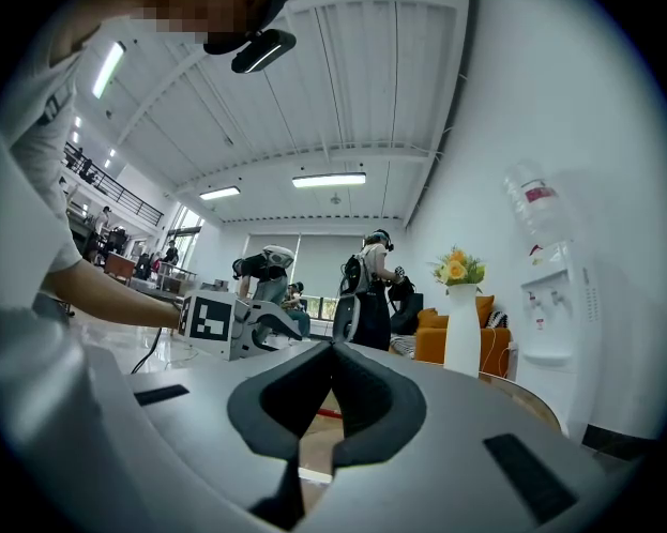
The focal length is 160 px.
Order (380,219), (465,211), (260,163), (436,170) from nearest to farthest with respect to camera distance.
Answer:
(465,211) → (436,170) → (260,163) → (380,219)

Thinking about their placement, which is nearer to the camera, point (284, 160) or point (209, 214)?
point (284, 160)

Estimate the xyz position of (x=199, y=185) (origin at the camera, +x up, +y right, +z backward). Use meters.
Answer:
(1.768, -2.952, -2.729)

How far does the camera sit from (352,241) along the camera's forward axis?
155.37 inches

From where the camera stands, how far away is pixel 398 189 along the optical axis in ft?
9.09

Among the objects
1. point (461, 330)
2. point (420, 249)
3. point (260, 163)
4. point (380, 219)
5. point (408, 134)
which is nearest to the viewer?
point (461, 330)

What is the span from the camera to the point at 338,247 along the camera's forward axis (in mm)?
3968

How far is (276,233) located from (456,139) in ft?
13.88

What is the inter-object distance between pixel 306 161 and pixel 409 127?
5.051ft

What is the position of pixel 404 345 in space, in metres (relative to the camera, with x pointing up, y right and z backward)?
(-0.691, 0.616, -1.277)

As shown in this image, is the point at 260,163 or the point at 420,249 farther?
the point at 420,249

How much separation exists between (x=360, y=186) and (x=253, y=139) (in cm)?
202.0

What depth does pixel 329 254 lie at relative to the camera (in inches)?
156.32

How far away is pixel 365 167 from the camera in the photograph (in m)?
2.39

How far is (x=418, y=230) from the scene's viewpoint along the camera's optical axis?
298.9 centimetres

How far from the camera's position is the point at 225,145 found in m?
2.02

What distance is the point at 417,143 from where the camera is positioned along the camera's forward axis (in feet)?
5.95

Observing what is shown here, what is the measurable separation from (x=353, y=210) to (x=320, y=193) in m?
0.89

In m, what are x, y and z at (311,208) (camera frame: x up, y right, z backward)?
(1.399, -0.539, -3.723)

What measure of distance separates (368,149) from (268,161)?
165.3 centimetres

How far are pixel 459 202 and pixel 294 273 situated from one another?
3.58 metres

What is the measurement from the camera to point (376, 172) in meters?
2.47
